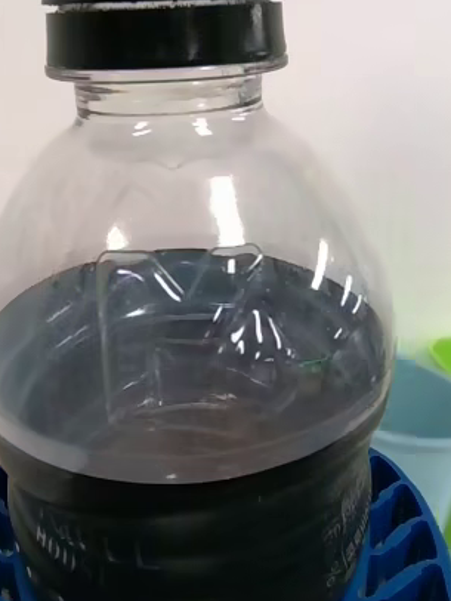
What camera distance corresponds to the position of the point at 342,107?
1.451 ft

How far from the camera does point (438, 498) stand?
15.15 inches

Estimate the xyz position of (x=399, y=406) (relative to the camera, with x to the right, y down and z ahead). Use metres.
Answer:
(0.143, 0.086, 0.490)

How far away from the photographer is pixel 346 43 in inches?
16.73

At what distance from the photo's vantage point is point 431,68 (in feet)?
1.51

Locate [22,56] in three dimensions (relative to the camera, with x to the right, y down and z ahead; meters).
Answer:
(-0.126, -0.151, 0.347)

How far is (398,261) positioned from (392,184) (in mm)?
71

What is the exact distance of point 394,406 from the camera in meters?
0.49

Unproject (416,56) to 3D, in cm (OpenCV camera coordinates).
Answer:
(15.0, -19.1, 45.1)

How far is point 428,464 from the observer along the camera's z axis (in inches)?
14.51

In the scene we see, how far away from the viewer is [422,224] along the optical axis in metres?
0.51

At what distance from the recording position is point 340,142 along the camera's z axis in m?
0.45

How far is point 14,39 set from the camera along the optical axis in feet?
1.12
